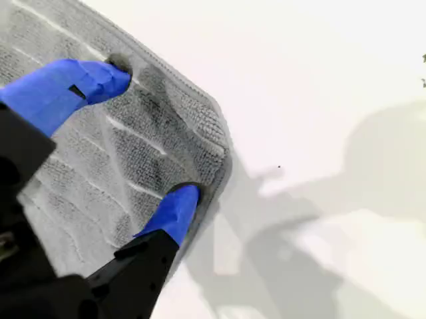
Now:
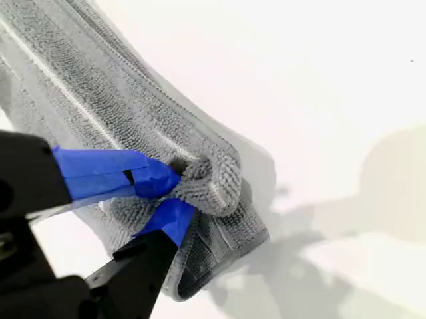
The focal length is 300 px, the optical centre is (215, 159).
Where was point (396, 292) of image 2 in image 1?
out of view
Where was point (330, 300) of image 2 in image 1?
out of view
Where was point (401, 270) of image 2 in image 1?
out of view
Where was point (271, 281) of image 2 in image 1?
out of view
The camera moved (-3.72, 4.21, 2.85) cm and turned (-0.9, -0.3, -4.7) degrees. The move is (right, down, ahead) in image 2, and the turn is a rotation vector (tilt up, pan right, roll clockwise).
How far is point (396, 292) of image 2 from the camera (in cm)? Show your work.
In image 1: out of view, so can't triangulate
Depth ≈ 13.8 cm
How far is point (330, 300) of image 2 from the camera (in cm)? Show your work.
In image 1: out of view, so can't triangulate
Depth ≈ 15.1 cm
